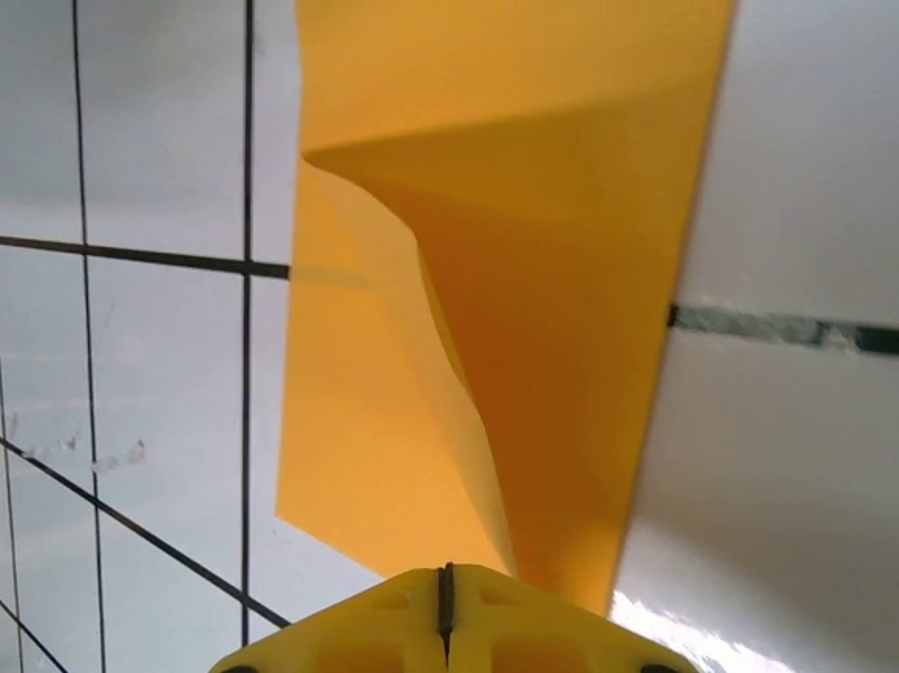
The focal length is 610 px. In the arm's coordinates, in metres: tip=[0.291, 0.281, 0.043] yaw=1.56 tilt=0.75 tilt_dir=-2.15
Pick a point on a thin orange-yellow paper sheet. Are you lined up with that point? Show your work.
Thin orange-yellow paper sheet: at (501, 153)
Where the gripper would land, going straight down: (548, 542)
Offset right in the picture ~ -0.008 m
Offset up in the picture ~ 0.074 m
Picture right, in the arm's axes = (cos(yaw), sin(yaw)) = (cos(1.56), sin(1.56)) = (0.011, 1.000)
Picture up, in the arm's axes = (-sin(yaw), cos(yaw)) = (-1.000, 0.011)
Move = offset right * picture right + offset up * picture up = -0.008 * (0.011, 1.000) + 0.074 * (-1.000, 0.011) = (-0.074, -0.007) m
New position = tip + move = (0.291, 0.281) + (-0.074, -0.007) = (0.217, 0.274) m
Distance to move = sqrt((-0.074)**2 + (-0.007)**2) = 0.074 m
Lined up (within 0.02 m)? 0.074 >= 0.02, so no
